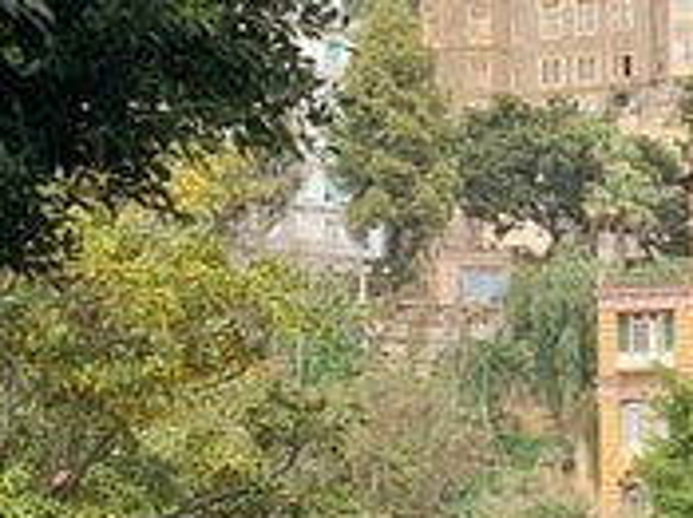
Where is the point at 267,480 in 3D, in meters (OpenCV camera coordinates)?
(-0.91, 2.56, 30.11)

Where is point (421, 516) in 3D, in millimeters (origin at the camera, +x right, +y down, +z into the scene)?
(2201, 7528, 75939)

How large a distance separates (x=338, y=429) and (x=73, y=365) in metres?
3.55

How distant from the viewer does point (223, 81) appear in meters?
9.35

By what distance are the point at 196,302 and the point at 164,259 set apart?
597 millimetres

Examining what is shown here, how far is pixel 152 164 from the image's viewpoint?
9681 millimetres

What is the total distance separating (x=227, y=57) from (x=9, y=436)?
66.5 feet

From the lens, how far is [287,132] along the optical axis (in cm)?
961

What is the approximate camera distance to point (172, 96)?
920cm

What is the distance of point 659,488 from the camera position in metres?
45.3

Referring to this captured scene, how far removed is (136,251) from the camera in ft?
94.1

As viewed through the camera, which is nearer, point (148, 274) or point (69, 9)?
point (69, 9)

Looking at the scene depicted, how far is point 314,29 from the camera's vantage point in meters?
9.96

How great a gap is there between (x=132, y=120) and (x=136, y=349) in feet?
64.6

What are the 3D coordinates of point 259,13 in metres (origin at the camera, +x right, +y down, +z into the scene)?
(-0.32, -0.90, 9.61)

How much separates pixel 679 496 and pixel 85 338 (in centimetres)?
1541

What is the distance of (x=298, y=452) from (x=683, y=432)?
15336 millimetres

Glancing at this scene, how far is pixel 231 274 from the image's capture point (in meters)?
29.2

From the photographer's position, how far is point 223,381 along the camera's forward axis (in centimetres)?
2990
